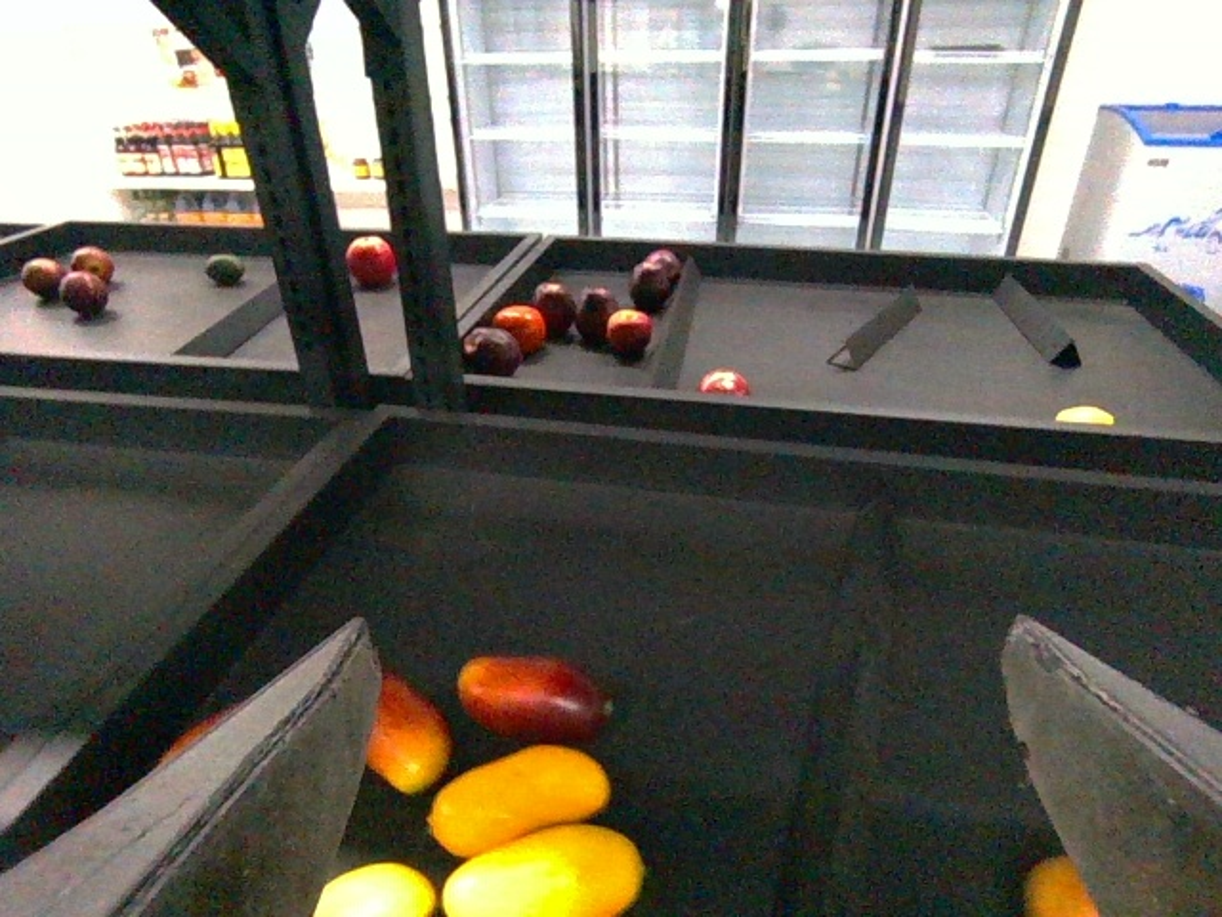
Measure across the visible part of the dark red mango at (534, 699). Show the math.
Actual size ≈ 11.2 cm
Edges: (459, 699), (606, 699)
Apparent size = 606 - 459 = 147 px
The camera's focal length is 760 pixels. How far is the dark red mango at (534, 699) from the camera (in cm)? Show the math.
Depth = focal length * actual size / apparent size = 760 * 11.2 / 147 = 57.9 cm
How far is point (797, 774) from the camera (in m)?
0.552
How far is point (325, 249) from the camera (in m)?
0.845
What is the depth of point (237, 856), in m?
0.069
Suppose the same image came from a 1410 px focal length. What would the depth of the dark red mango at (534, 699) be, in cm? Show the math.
Depth = focal length * actual size / apparent size = 1410 * 11.2 / 147 = 107.4 cm
